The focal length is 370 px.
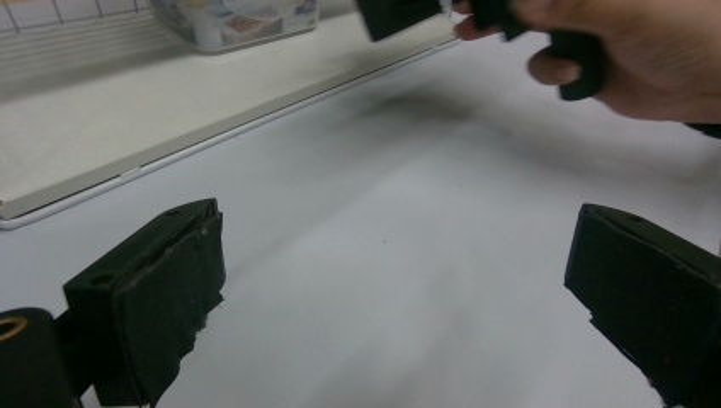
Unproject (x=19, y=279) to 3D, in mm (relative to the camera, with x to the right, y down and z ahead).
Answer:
(-138, 31, 149)

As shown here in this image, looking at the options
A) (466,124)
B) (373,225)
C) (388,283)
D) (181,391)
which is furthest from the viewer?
(466,124)

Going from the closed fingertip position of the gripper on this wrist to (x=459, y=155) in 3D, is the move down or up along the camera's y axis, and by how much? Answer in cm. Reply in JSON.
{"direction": "up", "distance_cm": 4.0}

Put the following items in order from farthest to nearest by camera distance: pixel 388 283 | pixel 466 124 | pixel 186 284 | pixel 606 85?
pixel 466 124
pixel 606 85
pixel 388 283
pixel 186 284

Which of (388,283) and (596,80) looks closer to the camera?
(388,283)

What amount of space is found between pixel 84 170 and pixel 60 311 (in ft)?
0.22

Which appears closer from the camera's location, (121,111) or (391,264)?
(391,264)

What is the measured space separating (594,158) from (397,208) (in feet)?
0.56

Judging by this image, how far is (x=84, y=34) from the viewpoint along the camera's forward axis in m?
0.26

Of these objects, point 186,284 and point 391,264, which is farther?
point 391,264

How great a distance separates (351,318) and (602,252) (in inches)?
4.10

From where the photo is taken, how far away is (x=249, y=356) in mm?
142

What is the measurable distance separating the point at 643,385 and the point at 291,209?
0.18m

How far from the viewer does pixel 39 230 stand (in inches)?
6.49

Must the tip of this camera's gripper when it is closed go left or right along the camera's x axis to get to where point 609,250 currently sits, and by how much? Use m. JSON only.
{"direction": "right", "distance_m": 0.044}

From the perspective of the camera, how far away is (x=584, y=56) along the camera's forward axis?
0.21m

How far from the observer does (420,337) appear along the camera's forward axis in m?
0.16

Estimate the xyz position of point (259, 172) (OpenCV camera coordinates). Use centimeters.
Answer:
(-5.8, -1.8, 21.0)

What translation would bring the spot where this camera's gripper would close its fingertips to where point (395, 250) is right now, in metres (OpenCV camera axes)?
(0.008, 0.016, 0.073)

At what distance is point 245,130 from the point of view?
9.12 inches

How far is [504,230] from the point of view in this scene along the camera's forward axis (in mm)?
207

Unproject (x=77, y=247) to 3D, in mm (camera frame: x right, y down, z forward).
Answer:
(-125, 19, 162)

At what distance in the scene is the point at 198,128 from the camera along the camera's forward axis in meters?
0.21

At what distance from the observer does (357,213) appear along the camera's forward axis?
0.658 feet

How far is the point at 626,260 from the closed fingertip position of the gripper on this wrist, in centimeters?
5.9

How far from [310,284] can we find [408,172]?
0.10 m

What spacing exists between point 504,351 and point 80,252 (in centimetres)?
18.9
